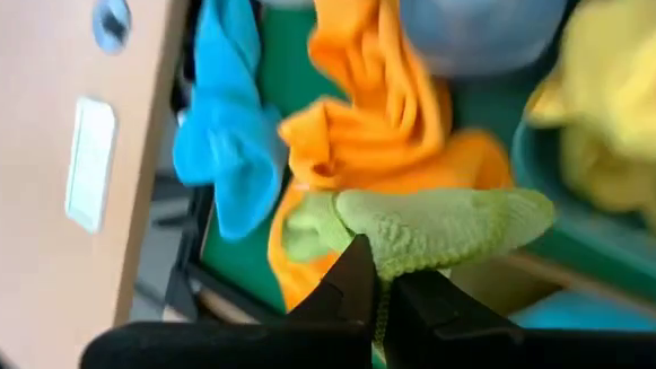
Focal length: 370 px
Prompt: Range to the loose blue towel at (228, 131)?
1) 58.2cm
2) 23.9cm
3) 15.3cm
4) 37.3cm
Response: 4

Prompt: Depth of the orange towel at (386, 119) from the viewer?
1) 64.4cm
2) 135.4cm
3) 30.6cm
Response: 3

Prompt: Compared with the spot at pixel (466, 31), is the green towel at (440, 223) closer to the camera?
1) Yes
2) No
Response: 1

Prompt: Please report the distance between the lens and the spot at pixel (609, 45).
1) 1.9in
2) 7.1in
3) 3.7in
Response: 2

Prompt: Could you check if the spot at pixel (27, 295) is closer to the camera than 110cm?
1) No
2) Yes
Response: 2

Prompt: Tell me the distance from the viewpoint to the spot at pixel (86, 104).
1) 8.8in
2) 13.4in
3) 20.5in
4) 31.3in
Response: 3

